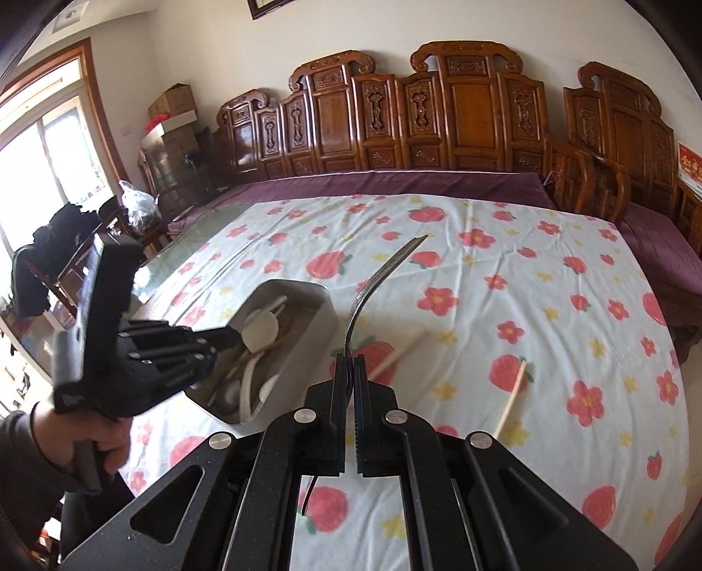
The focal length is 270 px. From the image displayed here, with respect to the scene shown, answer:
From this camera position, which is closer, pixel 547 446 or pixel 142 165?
pixel 547 446

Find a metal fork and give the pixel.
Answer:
(373,285)

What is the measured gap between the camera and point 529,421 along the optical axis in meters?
0.21

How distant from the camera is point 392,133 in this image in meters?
1.11

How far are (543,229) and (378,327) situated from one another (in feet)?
1.33

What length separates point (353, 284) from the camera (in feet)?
1.39

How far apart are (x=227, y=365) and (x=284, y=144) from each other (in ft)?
4.84

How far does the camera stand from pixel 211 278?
0.55m

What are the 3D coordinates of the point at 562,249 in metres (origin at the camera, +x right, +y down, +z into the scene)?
(0.392, -0.086, 0.379)

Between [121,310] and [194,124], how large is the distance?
226.3cm

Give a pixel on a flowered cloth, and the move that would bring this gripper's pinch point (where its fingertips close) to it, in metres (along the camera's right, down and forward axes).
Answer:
(548, 308), offset (0.275, -0.020, 0.172)

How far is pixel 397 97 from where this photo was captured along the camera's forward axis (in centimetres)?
100.4

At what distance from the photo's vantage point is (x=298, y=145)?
1363mm

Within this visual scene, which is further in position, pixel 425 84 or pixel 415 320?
pixel 425 84

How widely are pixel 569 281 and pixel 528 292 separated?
0.09 meters

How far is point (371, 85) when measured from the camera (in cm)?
102.1

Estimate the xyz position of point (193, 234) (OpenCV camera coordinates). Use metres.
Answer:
(-0.548, -0.218, 0.820)

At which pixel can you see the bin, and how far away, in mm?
(327, 308), 328 mm

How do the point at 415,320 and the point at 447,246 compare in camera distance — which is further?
the point at 447,246

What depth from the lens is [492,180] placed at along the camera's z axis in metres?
0.89
